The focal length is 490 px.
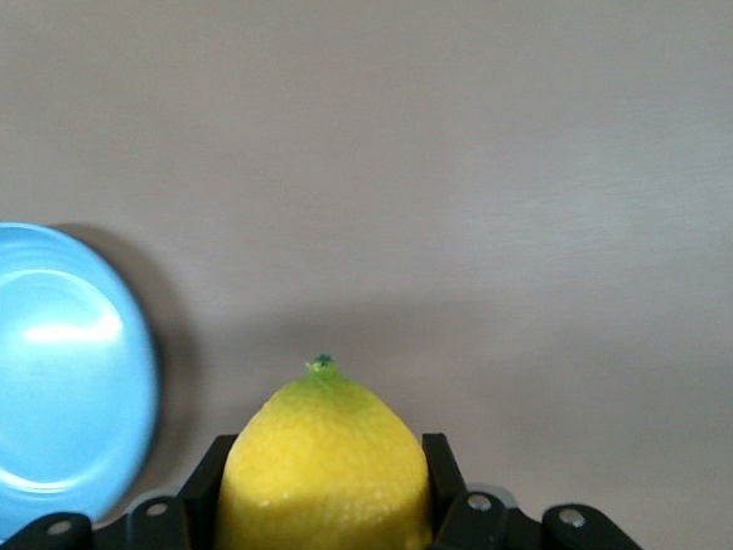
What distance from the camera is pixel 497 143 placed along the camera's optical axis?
0.864 ft

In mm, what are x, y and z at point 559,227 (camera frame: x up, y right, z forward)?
(25, 102, 258)

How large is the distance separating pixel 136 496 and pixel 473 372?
0.727 feet

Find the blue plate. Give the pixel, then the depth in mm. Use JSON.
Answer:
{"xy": [44, 380], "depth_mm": 305}

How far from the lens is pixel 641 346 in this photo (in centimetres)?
25.2

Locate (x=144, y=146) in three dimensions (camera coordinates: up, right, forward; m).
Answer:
(0.080, -0.138, 0.301)

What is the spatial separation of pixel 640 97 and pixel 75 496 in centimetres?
39.4

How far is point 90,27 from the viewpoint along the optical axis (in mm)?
307

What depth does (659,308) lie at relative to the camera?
25.0 cm

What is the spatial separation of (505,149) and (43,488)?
1.142ft

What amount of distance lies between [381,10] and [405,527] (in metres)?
0.262

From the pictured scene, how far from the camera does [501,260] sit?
26.4 cm

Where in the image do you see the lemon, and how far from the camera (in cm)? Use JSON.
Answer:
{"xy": [322, 487], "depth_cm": 12.0}

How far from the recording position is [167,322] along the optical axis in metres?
0.298

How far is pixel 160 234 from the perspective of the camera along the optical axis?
0.299m

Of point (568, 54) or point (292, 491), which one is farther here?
point (568, 54)

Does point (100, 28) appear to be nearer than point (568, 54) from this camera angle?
No

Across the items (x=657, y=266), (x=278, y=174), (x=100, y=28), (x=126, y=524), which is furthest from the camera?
(x=100, y=28)

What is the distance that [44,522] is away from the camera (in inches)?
4.04
